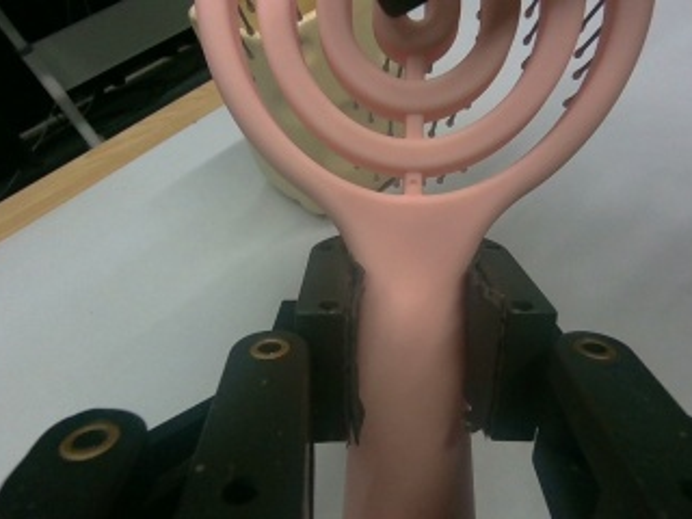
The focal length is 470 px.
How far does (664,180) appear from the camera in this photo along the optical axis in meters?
0.239

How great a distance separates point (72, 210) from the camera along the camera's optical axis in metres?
0.346

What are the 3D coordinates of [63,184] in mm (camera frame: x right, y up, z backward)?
(-241, 64, -407)

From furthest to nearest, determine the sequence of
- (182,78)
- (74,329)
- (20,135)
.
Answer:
(182,78)
(20,135)
(74,329)

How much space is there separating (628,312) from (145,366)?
0.229 metres

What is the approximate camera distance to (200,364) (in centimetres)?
23.2

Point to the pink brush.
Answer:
[411,325]

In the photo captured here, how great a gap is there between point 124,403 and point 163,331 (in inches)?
1.57

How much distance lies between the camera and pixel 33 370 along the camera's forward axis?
255 millimetres

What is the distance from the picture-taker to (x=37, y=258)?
1.046 ft

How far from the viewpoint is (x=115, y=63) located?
149.6 cm

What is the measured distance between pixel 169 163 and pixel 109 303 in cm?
12.8

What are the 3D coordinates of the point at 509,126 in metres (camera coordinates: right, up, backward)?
(0.025, 0.020, -0.071)

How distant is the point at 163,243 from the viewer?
29.8cm

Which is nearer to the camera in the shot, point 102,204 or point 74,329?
point 74,329

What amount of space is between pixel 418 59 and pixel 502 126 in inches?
0.99

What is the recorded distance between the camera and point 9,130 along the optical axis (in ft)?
4.587

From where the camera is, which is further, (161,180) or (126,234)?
(161,180)
